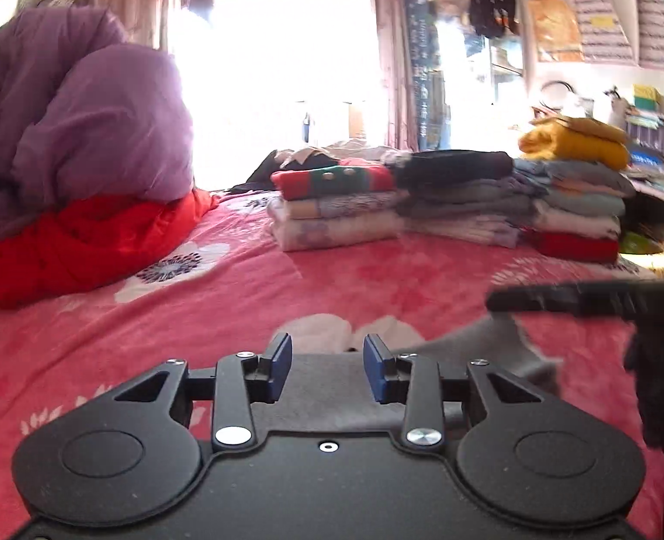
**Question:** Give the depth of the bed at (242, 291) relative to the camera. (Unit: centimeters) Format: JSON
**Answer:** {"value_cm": 40.1}

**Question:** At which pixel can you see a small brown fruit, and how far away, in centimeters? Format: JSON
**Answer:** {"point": null, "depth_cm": null}

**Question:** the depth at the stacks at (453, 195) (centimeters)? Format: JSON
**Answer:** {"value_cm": 50.9}

